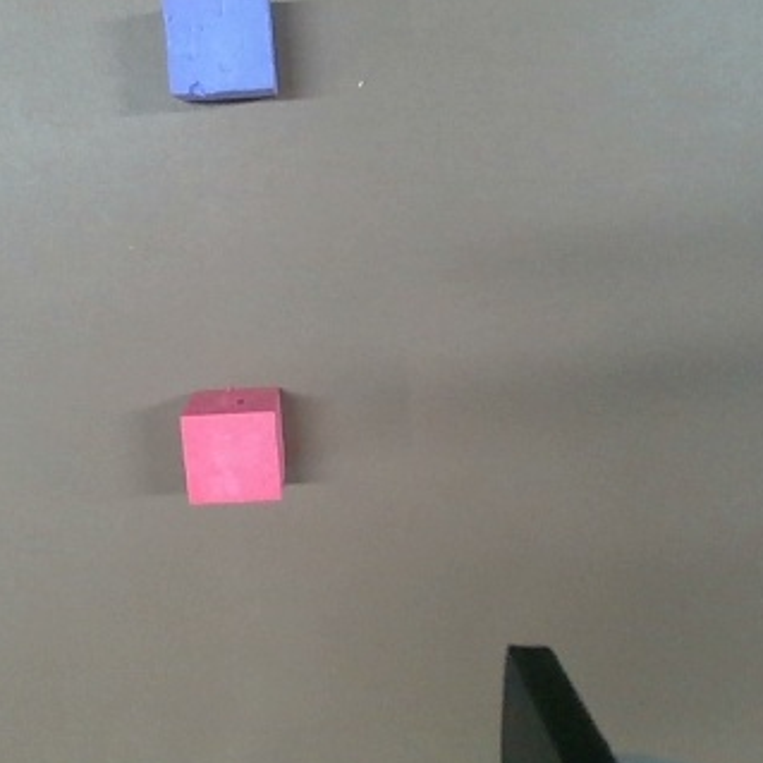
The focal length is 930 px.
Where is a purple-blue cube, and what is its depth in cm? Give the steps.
Position in the image: (221, 60)
Opposite edges: (168, 47), (271, 39)
Apparent size = sqrt((271 - 168)**2 + (47 - 39)**2) = 103 px
Physical size ~ 5.9 cm
Depth = focal length * physical size / apparent size = 930 * 5.9 / 103 = 53.3 cm
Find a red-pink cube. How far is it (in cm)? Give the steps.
Position in the image: (230, 426)
Opposite edges: (230, 388), (236, 500)
Apparent size = sqrt((236 - 230)**2 + (500 - 388)**2) = 112 px
Physical size ~ 7.5 cm
Depth = focal length * physical size / apparent size = 930 * 7.5 / 112 = 62.3 cm
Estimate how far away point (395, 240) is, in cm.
61.3
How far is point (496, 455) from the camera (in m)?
0.641
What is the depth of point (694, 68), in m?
0.587
